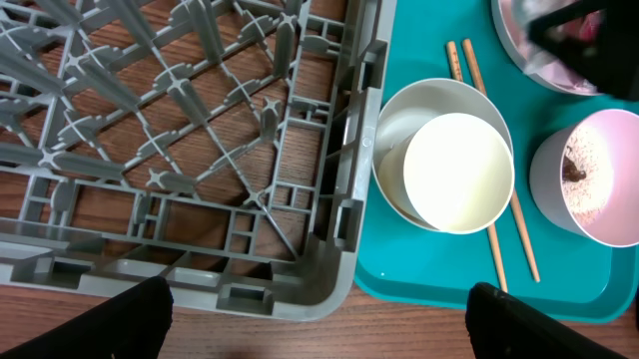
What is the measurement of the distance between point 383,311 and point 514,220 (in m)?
0.152

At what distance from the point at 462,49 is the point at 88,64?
29.9 cm

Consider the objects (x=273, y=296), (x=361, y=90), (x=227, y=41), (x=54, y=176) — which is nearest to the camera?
(x=273, y=296)

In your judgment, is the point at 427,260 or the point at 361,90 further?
the point at 427,260

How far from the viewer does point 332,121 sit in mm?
262

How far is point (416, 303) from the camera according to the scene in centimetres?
26.8

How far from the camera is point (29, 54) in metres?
0.231

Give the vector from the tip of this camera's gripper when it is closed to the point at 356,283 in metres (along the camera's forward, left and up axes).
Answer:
(0.167, -0.031, -0.050)

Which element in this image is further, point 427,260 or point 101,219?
point 427,260

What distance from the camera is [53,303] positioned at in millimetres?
241

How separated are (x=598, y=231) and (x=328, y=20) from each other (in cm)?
31.4

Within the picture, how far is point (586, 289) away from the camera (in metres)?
0.319

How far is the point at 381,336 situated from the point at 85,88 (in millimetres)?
316

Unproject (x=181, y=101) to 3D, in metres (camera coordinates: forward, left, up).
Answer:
(0.188, 0.081, 0.046)

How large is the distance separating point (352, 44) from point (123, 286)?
0.671ft

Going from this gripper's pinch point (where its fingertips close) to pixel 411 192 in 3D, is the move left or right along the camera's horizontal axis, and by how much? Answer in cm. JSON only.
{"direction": "right", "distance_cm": 5.7}

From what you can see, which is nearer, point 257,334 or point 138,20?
point 138,20

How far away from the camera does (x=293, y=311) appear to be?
170 millimetres

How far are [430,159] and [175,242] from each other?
19.9 centimetres

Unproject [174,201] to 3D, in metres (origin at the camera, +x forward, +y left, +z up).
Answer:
(0.254, 0.115, -0.017)

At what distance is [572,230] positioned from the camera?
0.287 m

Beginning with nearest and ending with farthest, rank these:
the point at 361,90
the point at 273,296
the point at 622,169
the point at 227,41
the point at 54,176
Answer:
the point at 273,296
the point at 361,90
the point at 54,176
the point at 227,41
the point at 622,169

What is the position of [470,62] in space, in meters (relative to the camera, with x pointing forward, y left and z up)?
(0.302, -0.141, 0.111)

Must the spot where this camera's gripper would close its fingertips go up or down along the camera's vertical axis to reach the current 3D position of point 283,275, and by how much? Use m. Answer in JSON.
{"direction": "down", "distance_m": 0.029}

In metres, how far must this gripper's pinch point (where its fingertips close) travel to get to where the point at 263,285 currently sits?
0.107

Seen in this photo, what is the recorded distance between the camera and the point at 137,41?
238mm

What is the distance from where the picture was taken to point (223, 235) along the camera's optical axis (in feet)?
0.855
